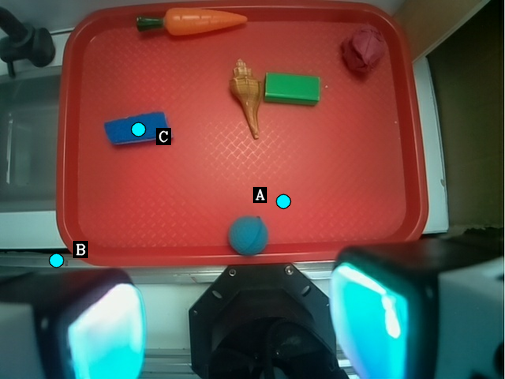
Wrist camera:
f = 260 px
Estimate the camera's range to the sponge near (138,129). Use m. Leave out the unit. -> 0.270
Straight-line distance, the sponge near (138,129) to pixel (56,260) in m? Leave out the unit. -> 0.177
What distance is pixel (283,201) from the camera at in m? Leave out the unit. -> 0.286
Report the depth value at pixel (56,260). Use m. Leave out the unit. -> 0.283
